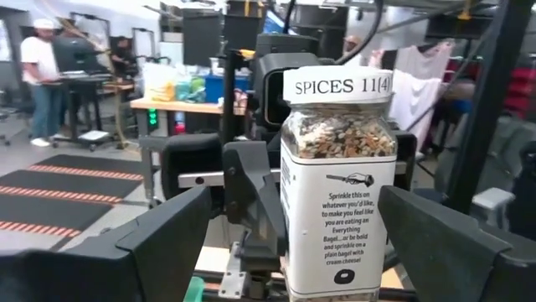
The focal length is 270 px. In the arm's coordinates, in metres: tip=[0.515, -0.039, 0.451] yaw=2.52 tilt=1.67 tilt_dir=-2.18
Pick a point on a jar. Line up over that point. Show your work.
Jar: pixel (335, 193)
Going straight down, the gripper lands at: (295, 201)
Offset right in the picture ≈ 0.015 m
Offset up in the picture ≈ -0.003 m
Picture right, in the arm's axes = (cos(yaw), sin(yaw)) = (cos(2.52), sin(2.52)) = (-0.813, 0.582)
Picture up, in the arm's axes = (-sin(yaw), cos(yaw)) = (-0.582, -0.813)
Move = offset right × picture right + offset up × picture up = 0.015 × (-0.813, 0.582) + (-0.003) × (-0.582, -0.813) = (-0.010, 0.011) m
Goal = tip + move = (0.515, -0.039) + (-0.010, 0.011) = (0.505, -0.028) m
Distance to move = √((-0.010)² + 0.011²) = 0.015 m
Already lined up (within 0.02 m)? 0.015 < 0.02, so yes
